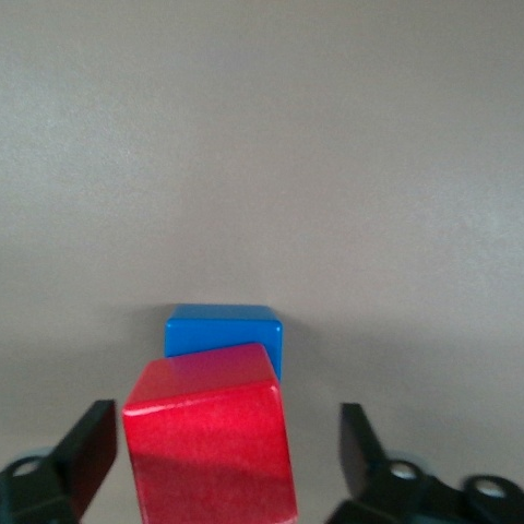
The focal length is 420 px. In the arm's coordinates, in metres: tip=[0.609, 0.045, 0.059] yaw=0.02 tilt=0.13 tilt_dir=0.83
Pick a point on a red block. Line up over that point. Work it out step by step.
Red block: pixel (209, 442)
Where the gripper would land: (232, 417)
Gap right in the picture ≈ -0.009 m
Gap up in the picture ≈ 0.005 m, ignoring height (the point only appears below the landing spot because of the viewpoint)
Picture right, in the arm's axes = (cos(yaw), sin(yaw)) = (cos(0.02), sin(0.02)) = (1.000, 0.020)
Picture up, in the arm's axes = (-sin(yaw), cos(yaw)) = (-0.020, 1.000)
Move = gap right × picture right + gap up × picture up = -0.009 × (1.000, 0.020) + 0.005 × (-0.020, 1.000) = (-0.009, 0.005) m
Target = tip + move = (0.609, 0.045) + (-0.009, 0.005) = (0.600, 0.050) m
Length of the move = √((-0.009)² + 0.005²) = 0.010 m
Lined up before the move (within 0.02 m)? 0.010 < 0.02, so yes
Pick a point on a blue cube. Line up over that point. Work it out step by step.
Blue cube: pixel (225, 333)
Where the gripper would land: (232, 417)
Gap right in the picture ≈ -0.002 m
Gap up in the picture ≈ 0.030 m
Picture right, in the arm's axes = (cos(yaw), sin(yaw)) = (cos(0.02), sin(0.02)) = (1.000, 0.020)
Picture up, in the arm's axes = (-sin(yaw), cos(yaw)) = (-0.020, 1.000)
Move = gap right × picture right + gap up × picture up = -0.002 × (1.000, 0.020) + 0.030 × (-0.020, 1.000) = (-0.003, 0.030) m
Target = tip + move = (0.609, 0.045) + (-0.003, 0.030) = (0.606, 0.075) m
Length of the move = √((-0.003)² + 0.030²) = 0.030 m
Lined up before the move (within 0.02 m)? 0.030 ≥ 0.02, so no
